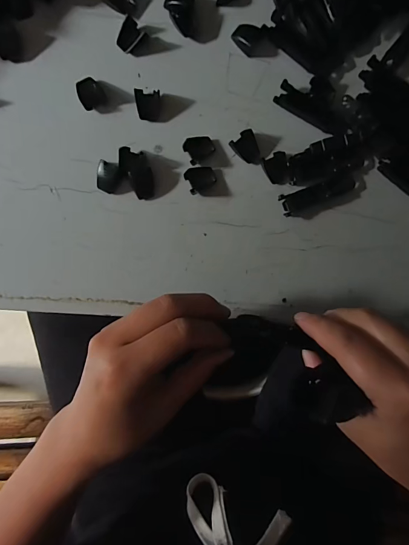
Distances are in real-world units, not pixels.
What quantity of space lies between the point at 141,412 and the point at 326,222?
20.4cm

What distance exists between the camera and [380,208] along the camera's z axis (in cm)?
28.9

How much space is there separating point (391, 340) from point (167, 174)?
198mm

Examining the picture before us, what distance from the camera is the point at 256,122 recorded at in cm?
28.5

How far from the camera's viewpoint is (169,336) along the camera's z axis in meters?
0.190

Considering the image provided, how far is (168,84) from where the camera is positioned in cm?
27.9

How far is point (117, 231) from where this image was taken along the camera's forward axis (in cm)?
27.6

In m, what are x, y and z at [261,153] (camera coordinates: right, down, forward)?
(0.047, -0.097, 0.285)

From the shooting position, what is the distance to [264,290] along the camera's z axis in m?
0.286

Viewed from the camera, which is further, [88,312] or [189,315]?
[88,312]

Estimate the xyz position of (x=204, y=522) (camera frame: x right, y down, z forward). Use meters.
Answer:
(0.000, 0.227, 0.316)

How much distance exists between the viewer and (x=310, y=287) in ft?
0.951

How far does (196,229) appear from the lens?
0.283m

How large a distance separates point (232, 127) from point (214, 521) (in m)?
0.344

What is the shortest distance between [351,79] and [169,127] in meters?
0.157

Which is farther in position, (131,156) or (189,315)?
(131,156)

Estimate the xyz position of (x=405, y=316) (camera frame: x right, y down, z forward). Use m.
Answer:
(0.166, 0.037, 0.285)

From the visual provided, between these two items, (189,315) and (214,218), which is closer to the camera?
(189,315)

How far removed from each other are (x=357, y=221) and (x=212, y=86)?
0.534ft

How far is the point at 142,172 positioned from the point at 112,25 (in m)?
0.117

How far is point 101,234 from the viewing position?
276 millimetres
